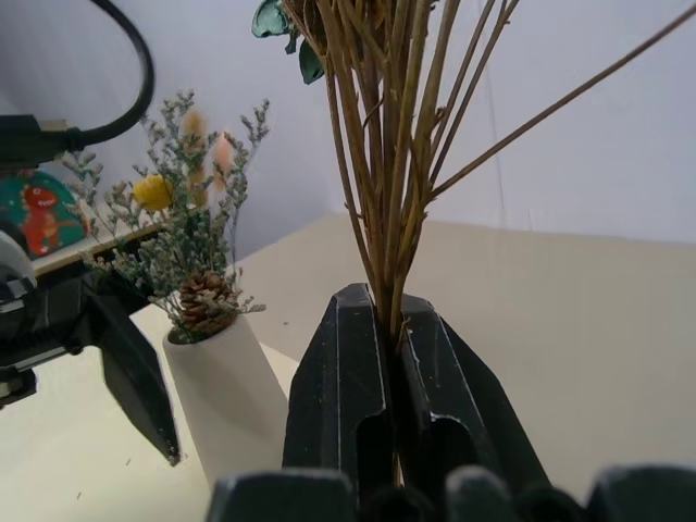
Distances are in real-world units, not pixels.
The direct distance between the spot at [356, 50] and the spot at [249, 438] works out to twenty-eight centimetres.
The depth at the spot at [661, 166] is forty-nine centimetres.
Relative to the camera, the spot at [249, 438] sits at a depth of twenty-nine centimetres.
